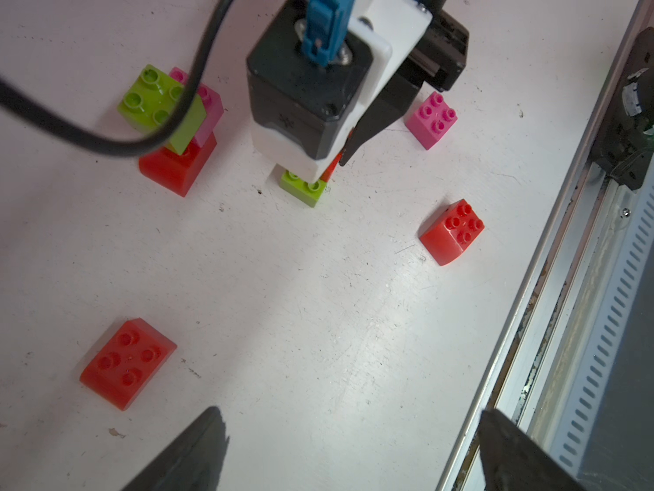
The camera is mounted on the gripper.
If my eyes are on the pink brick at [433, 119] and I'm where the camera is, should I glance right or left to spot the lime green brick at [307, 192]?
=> left
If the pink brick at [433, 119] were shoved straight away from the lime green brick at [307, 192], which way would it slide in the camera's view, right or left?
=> right
